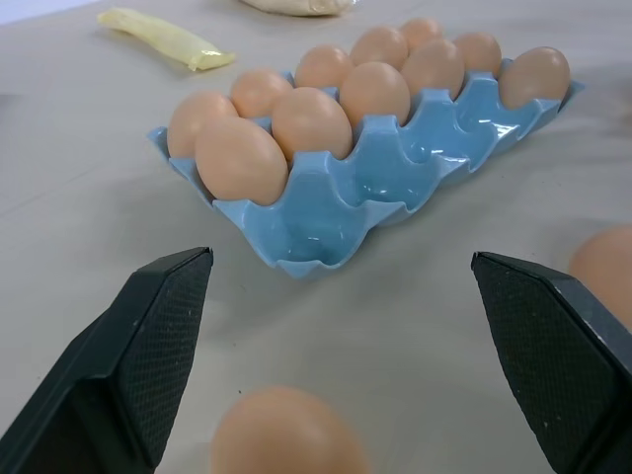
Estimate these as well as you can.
Estimate how far the point at column 554, row 142 lies from the point at column 56, row 374 in the physical scene. Answer in a sentence.

The distance of the point at column 56, row 374 from the point at column 554, row 142 is about 27.8 cm.

Is the point at column 554, row 142 at a shallower depth than the point at column 56, row 374? Yes or no?

no

In this image, which is closer: the point at column 524, row 122 or the point at column 562, row 399? Answer in a sentence.

Measured from the camera, the closer of the point at column 524, row 122 and the point at column 562, row 399 is the point at column 562, row 399.

depth from camera for the point at column 117, row 203
Answer in a sentence.

Measured from the camera, the point at column 117, row 203 is 22.1 cm away.

Are the camera and the point at column 619, row 324 separated by more than 10 cm? Yes or no?

no

dist the point at column 562, row 399 to the point at column 619, row 324? Answer in a sentence.

The distance separating the point at column 562, row 399 and the point at column 619, row 324 is roughly 1.6 cm.

What is the direct line distance between the point at column 524, row 122 and the point at column 545, row 107? Answer in a sentence.

The straight-line distance between the point at column 524, row 122 and the point at column 545, row 107 is 1.5 cm.

Distance of the point at column 545, row 107 from the lens? Answer in a sentence.

The point at column 545, row 107 appears at a camera distance of 22.4 cm.

